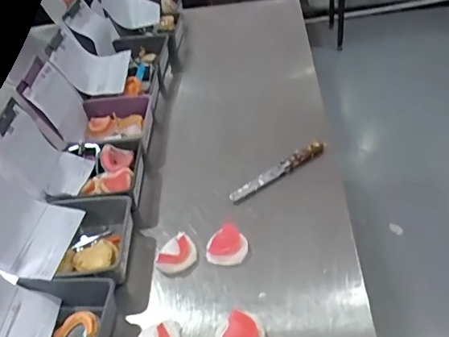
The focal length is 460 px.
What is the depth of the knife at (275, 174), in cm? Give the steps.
Edges: (230, 200), (323, 142)
Real span across the view ≈ 23.3 cm
Span in pixels = √((323 − 230)² + (200 − 142)²) = 110 px
Distance from the camera = focal length × real span ÷ span in pixels = 460 × 23.3 ÷ 110 = 97.4 cm
